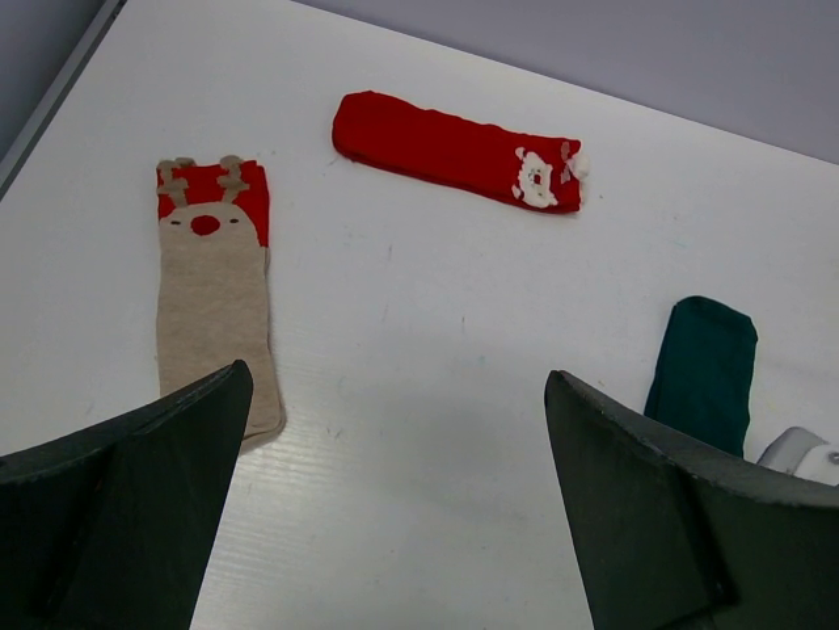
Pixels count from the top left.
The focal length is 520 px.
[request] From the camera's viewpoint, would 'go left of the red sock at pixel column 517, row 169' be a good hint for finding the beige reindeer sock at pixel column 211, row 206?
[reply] yes
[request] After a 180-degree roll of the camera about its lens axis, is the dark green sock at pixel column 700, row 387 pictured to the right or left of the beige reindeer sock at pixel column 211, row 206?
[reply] left
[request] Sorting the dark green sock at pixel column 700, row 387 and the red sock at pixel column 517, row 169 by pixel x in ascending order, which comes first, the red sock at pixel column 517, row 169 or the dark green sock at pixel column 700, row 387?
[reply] the red sock
